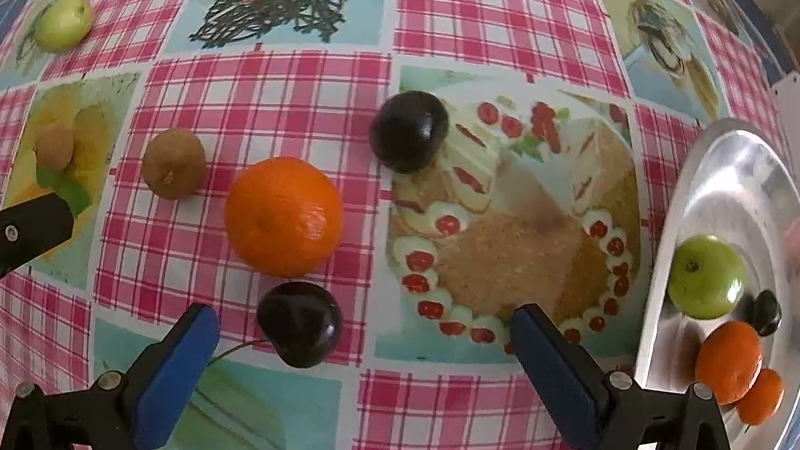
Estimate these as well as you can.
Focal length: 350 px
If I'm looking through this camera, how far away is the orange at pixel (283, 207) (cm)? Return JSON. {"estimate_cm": 9}
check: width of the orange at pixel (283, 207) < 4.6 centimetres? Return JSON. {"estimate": true}
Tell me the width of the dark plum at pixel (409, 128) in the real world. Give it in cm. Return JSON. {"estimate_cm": 2}
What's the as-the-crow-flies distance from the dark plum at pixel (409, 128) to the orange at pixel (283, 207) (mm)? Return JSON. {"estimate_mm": 45}
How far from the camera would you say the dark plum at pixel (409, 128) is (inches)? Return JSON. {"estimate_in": 4}
